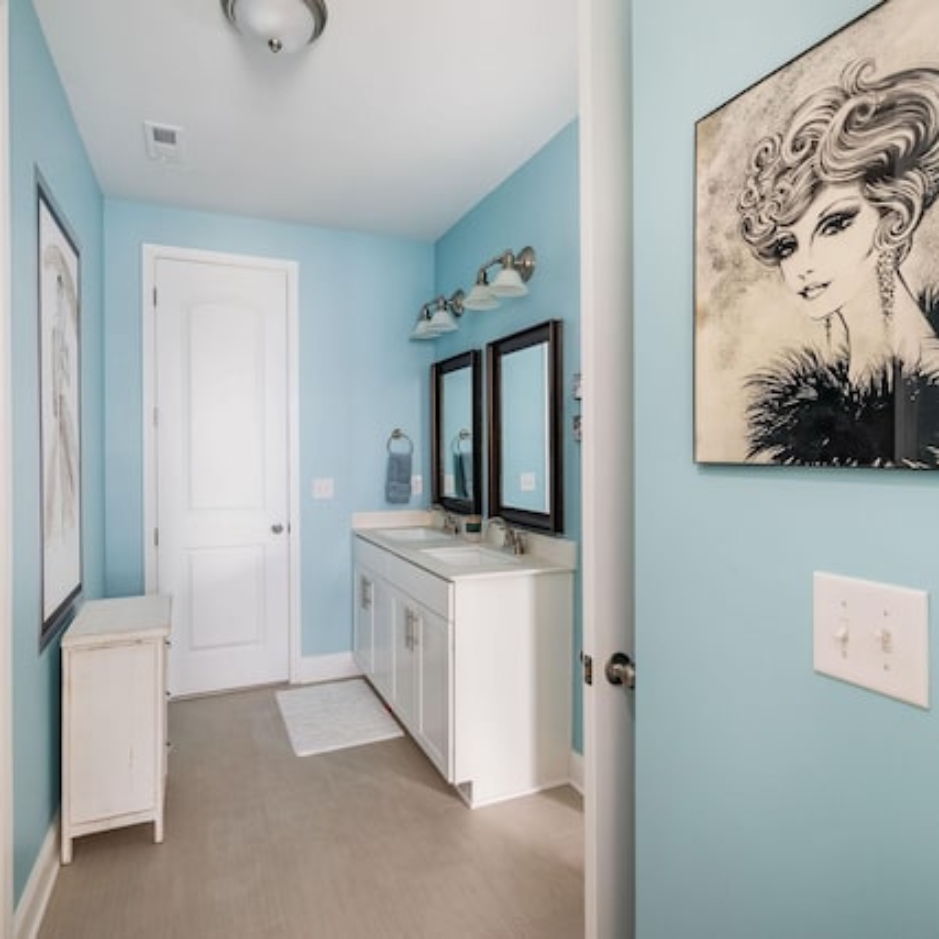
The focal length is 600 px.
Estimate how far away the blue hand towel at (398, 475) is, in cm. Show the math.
Edges: (398, 453), (397, 505)
Real span: about 31.2 cm
Span in pixels = sqrt((398 - 397)^2 + (505 - 453)^2) = 52 px
Distance from the camera = focal length * real span / span in pixels = 600 * 31.2 / 52 = 360.0 cm
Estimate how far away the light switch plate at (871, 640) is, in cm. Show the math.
Edges: (816, 571), (927, 708)
Real span: about 20.6 cm
Span in pixels = sqrt((927 - 816)^2 + (708 - 571)^2) = 176 px
Distance from the camera = focal length * real span / span in pixels = 600 * 20.6 / 176 = 70.2 cm
